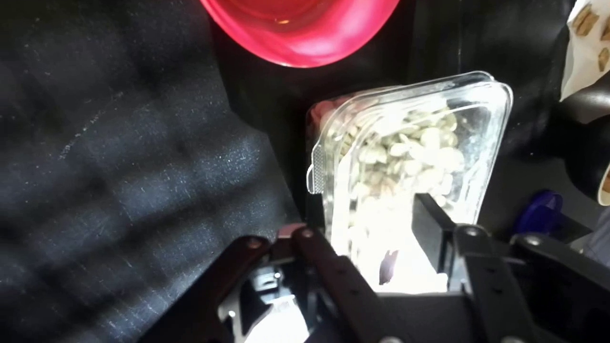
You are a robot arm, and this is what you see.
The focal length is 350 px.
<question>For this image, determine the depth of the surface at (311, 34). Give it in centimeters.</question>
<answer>The camera is 20.4cm from the surface at (311, 34).</answer>
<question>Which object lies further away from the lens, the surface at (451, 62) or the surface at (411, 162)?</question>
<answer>the surface at (451, 62)</answer>
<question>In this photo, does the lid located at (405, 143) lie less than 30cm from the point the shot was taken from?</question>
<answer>Yes</answer>
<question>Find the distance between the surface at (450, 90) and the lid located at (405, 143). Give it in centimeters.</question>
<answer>Around 4.4cm.</answer>
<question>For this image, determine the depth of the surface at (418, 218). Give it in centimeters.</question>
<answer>It's 16.4cm away.</answer>
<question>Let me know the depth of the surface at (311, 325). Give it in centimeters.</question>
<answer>About 10.2cm.</answer>
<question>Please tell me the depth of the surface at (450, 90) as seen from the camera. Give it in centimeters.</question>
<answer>Looks like 21.6cm.</answer>
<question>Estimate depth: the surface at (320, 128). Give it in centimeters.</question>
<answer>Roughly 19.8cm.</answer>
